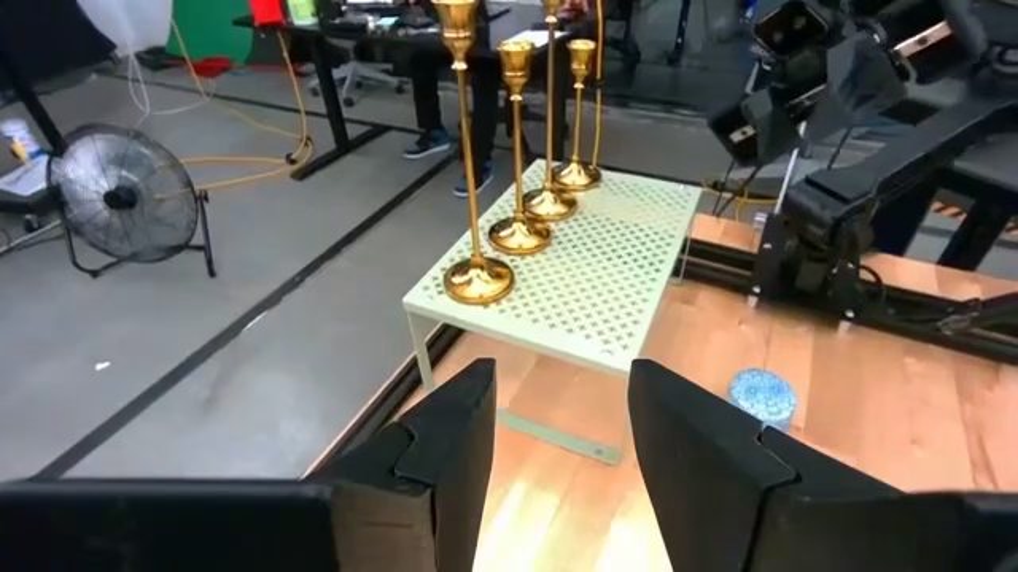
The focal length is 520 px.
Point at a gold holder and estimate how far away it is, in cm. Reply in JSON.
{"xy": [517, 235], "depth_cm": 53.2}
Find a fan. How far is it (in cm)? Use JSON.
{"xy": [132, 204], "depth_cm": 202.2}
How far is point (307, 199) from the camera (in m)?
2.648
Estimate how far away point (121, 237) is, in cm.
206.2
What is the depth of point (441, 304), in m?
0.469
